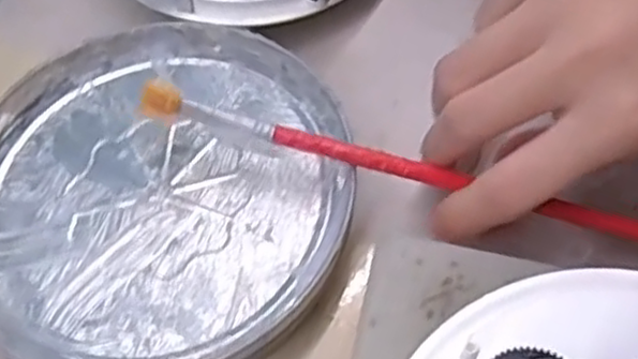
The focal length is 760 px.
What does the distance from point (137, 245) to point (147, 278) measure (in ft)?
0.04

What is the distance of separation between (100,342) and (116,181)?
0.06 meters

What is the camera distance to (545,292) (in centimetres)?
20.4

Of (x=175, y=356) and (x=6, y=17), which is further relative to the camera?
(x=6, y=17)

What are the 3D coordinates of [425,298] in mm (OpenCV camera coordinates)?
(29, 33, 215)

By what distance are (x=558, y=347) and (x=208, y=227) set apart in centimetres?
11.2

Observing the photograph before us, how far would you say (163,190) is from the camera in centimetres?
25.5

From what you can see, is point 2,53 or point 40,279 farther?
point 2,53

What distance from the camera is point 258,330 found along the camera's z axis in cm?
22.7

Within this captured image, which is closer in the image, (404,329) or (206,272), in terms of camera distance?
(404,329)

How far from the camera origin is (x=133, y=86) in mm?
280

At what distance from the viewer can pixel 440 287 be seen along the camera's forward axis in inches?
8.49

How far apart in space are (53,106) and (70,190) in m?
0.04

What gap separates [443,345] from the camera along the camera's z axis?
199mm

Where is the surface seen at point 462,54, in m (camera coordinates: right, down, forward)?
(0.042, -0.037, 0.223)

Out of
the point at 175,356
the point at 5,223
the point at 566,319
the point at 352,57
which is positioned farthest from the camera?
the point at 352,57

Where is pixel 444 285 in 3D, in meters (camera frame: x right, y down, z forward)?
(0.035, 0.029, 0.216)

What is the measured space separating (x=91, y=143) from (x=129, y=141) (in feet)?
0.05

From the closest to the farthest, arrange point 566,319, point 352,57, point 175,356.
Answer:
point 566,319, point 175,356, point 352,57

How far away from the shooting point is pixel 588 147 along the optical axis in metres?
0.20

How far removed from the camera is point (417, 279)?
21.7 cm

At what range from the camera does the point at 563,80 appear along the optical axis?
19.8 cm

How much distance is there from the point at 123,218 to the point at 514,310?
0.13m
